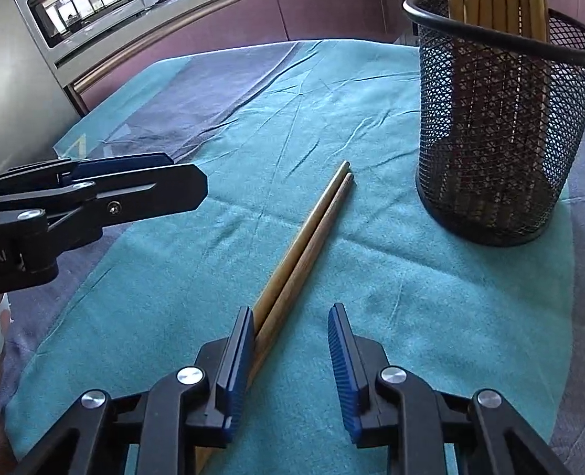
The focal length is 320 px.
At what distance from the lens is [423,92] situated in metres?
0.121

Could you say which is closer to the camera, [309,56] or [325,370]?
[325,370]

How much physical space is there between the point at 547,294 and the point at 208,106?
0.302m

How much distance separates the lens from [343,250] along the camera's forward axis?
0.150m

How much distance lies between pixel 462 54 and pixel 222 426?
0.129 m

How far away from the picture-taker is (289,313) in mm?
136

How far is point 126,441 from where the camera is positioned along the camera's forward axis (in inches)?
2.47

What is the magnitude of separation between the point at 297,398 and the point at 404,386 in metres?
0.053

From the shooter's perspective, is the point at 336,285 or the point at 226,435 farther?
the point at 336,285

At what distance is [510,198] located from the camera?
0.112m

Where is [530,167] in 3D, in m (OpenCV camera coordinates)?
(0.091, -0.027, 0.097)

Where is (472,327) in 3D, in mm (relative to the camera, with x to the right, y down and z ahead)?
(72, 36, 111)

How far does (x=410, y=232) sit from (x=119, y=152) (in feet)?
0.888

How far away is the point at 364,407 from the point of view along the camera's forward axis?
0.072 m

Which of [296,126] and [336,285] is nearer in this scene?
[336,285]

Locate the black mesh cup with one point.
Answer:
(505,132)

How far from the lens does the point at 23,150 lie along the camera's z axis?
386 mm

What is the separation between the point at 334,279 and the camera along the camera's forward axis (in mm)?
142
